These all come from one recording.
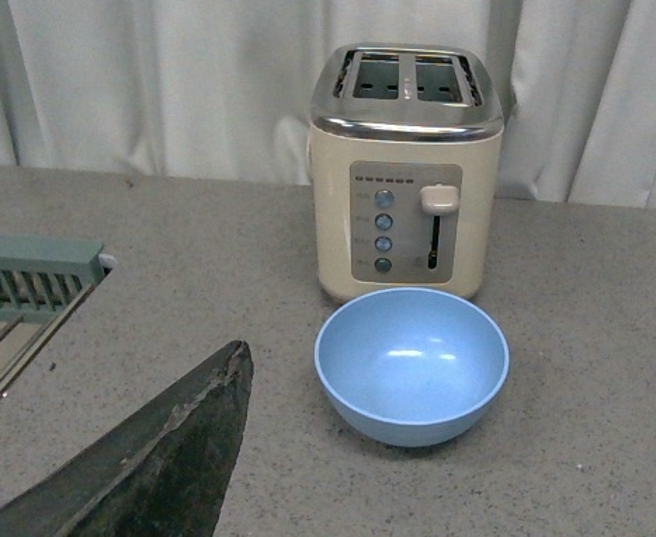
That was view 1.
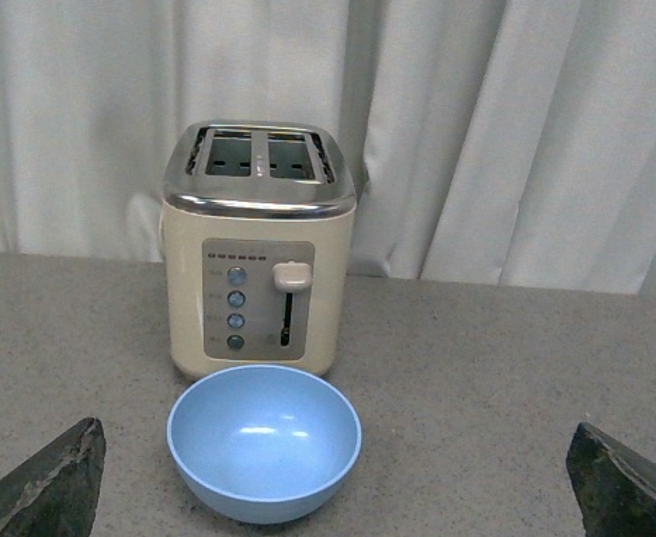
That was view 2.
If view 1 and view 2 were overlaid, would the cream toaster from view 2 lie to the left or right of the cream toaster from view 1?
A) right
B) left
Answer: B) left
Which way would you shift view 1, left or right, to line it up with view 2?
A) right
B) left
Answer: B) left
